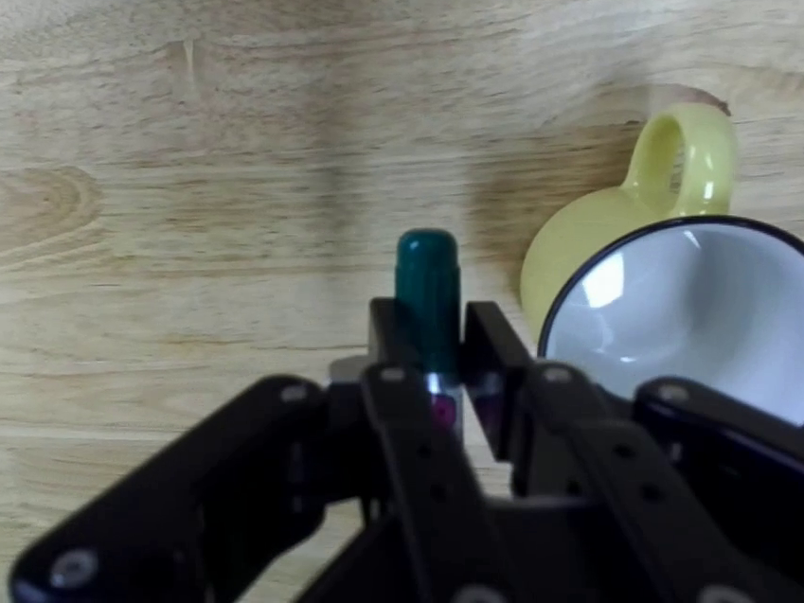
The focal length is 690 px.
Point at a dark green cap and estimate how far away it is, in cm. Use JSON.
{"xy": [428, 291], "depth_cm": 17.0}
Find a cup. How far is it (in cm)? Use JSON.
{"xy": [580, 239], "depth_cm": 25.1}
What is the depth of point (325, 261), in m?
0.327
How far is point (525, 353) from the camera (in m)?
0.140
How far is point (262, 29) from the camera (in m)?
0.300
